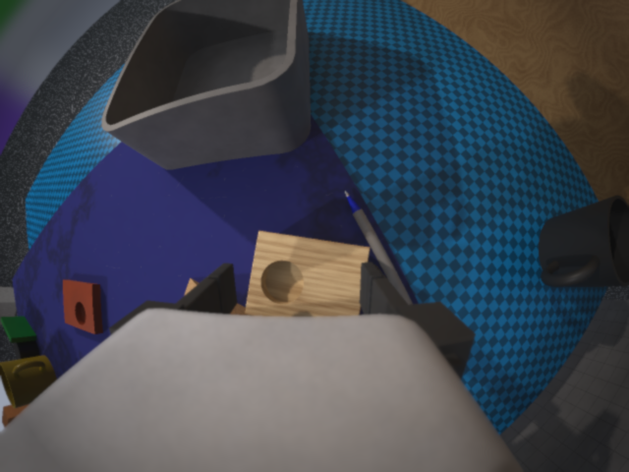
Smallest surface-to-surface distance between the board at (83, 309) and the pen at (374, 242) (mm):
289 mm
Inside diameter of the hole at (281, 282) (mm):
29 mm
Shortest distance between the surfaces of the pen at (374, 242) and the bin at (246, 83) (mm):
59 mm
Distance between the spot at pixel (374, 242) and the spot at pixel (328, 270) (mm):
48 mm
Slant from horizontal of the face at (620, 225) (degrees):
90 degrees
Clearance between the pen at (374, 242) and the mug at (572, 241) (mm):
111 mm
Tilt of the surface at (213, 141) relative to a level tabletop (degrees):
90 degrees
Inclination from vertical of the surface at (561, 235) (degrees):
0 degrees
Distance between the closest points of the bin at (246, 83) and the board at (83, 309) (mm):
157 mm
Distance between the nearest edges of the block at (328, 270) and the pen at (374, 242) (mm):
5 mm
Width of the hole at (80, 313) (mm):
29 mm
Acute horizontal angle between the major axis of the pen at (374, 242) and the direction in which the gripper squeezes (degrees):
63 degrees
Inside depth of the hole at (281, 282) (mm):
12 mm
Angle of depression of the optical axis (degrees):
80 degrees
